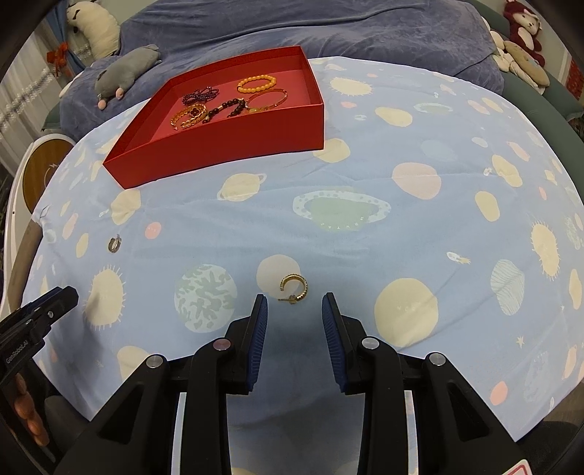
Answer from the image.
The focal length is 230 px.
distance camera the spot at (x=155, y=297)
A. 0.9 inches
B. 5.9 inches
C. 3.2 inches
D. 1.7 inches
=> B
From where this photo was taken, how far away is the spot at (x=360, y=69)?
A. 28.7 inches
B. 18.2 inches
C. 11.5 inches
=> C
What is the distance between the camera and the spot at (x=460, y=299)?
A. 8.0 inches
B. 4.8 inches
=> B
The spot at (x=423, y=113) closer than 4 inches to the lens?
A. No
B. Yes
=> A
Please identify which of the spot at (x=242, y=253) and the spot at (x=424, y=331) is nearest the camera.
A. the spot at (x=242, y=253)
B. the spot at (x=424, y=331)
=> B
Let me know the depth of the spot at (x=287, y=420).
A. 4.1 inches
B. 6.0 inches
=> A
